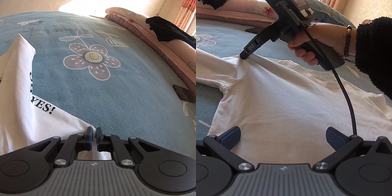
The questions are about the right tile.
The extra depth of the surface at (249, 24) over the surface at (256, 32) is 11.8 cm.
In camera coordinates, the folded pink quilt at (214, 11) has a depth of 59.0 cm.
Of the two, the surface at (218, 51) and the surface at (275, 133), the one nearest the camera is the surface at (275, 133).
In terms of distance to the camera, between the surface at (311, 120) and the surface at (340, 12) the larger belongs to the surface at (340, 12).
A straight line from the folded pink quilt at (214, 11) to the surface at (275, 133) would be 88.1 cm long.
The camera sees the surface at (224, 41) at a depth of 36.4 cm.
